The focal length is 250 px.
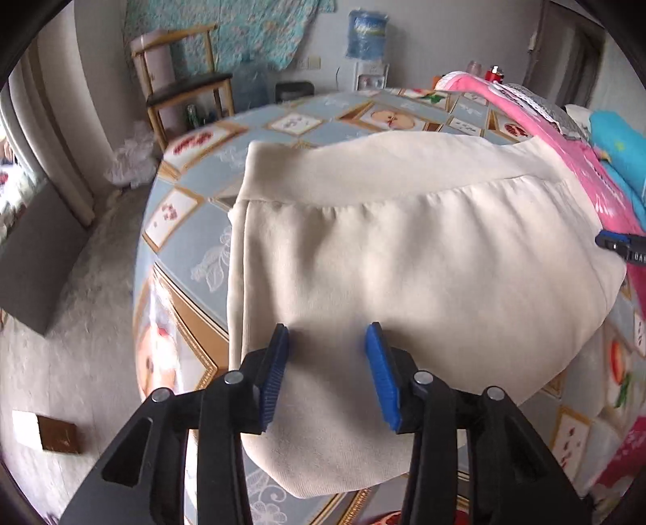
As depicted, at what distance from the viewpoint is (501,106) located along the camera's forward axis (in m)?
0.413

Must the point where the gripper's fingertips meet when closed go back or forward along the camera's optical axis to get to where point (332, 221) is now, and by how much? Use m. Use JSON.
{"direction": "forward", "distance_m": 0.023}

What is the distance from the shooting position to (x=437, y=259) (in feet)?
0.449

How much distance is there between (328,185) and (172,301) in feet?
0.461

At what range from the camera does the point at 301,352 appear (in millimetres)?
115

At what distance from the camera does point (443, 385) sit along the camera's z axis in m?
0.068

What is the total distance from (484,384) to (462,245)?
0.086m

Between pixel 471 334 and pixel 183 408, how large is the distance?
135mm

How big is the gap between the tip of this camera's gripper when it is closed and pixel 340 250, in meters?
0.050

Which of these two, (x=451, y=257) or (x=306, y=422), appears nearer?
(x=306, y=422)

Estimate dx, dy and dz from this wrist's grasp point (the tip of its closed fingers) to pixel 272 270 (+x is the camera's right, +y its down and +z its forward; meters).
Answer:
(-0.028, -0.036, 0.005)

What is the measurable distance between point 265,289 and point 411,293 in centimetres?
7.8

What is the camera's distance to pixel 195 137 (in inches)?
11.41

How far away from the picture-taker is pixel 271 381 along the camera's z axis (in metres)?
0.079

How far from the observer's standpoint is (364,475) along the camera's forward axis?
8.5cm

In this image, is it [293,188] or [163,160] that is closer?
[293,188]

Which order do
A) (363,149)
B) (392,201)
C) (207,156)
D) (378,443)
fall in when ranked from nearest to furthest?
(378,443)
(392,201)
(363,149)
(207,156)

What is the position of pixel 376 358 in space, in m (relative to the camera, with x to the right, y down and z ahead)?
(0.022, 0.035, 0.096)

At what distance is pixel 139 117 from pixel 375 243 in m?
1.737

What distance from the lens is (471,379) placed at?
0.336ft

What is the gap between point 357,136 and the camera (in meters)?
0.275

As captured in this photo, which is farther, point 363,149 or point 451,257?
point 363,149

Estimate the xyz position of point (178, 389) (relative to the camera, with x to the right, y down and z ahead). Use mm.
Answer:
(-91, 73, 125)

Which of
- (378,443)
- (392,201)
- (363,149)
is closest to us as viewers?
(378,443)

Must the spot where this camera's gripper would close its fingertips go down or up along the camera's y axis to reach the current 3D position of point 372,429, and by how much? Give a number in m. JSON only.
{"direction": "down", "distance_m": 0.037}

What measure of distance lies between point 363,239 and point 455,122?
374 millimetres

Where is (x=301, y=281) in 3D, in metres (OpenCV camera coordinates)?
(-0.012, 0.005, 0.132)
